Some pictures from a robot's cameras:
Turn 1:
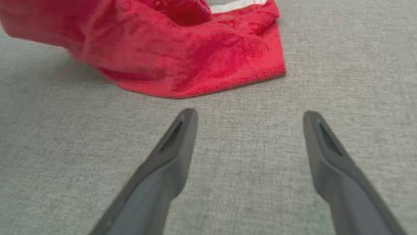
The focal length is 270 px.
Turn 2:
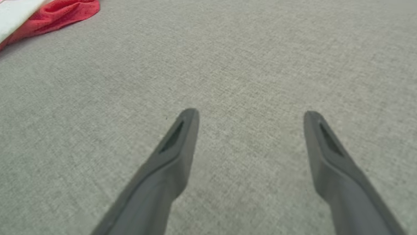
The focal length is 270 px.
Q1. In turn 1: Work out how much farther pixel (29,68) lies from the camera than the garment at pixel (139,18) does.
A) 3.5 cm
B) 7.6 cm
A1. B) 7.6 cm

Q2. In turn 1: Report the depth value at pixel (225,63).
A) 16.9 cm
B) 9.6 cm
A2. A) 16.9 cm

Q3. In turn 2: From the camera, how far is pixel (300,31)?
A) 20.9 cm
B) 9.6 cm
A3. A) 20.9 cm

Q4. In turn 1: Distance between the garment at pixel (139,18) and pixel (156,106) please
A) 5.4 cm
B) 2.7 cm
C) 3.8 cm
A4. A) 5.4 cm

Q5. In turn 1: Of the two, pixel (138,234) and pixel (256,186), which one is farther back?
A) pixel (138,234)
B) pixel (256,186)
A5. B) pixel (256,186)

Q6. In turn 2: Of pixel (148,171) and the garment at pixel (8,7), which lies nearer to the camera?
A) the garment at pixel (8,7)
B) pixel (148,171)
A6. B) pixel (148,171)

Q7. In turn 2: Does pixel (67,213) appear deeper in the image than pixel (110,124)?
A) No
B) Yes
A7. A) No

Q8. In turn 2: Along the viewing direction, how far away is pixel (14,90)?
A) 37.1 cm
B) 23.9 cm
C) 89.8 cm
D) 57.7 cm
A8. B) 23.9 cm

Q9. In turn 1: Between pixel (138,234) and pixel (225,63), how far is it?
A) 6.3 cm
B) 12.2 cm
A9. B) 12.2 cm

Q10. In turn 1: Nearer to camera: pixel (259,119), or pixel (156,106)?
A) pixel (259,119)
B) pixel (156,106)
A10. A) pixel (259,119)

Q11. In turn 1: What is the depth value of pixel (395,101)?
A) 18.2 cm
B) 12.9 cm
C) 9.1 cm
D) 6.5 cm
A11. B) 12.9 cm

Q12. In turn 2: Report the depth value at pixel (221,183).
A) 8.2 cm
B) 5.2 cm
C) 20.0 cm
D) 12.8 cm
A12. D) 12.8 cm

